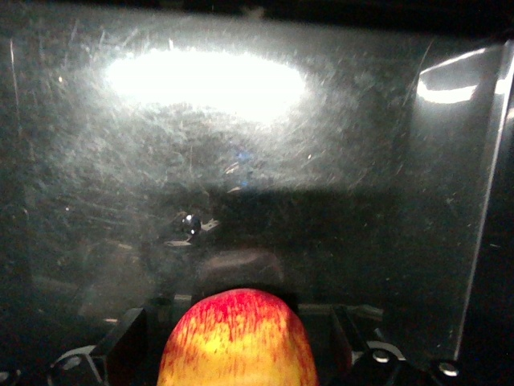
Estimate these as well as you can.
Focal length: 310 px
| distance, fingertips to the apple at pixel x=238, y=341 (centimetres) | 5 |
